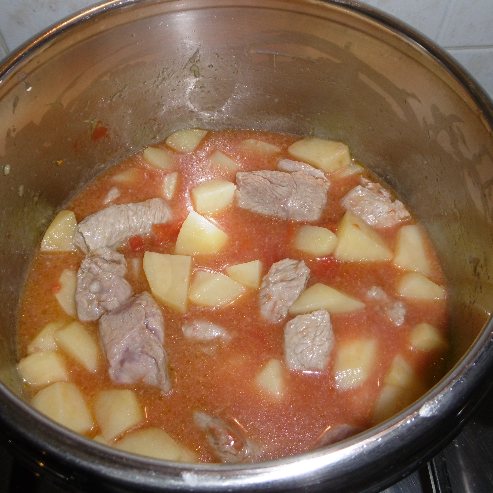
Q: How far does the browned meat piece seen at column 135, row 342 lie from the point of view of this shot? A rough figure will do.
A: 35 centimeters.
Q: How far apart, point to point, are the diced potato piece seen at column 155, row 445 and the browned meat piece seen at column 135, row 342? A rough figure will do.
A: 5 centimeters.
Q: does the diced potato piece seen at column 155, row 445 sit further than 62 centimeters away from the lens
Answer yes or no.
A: No.
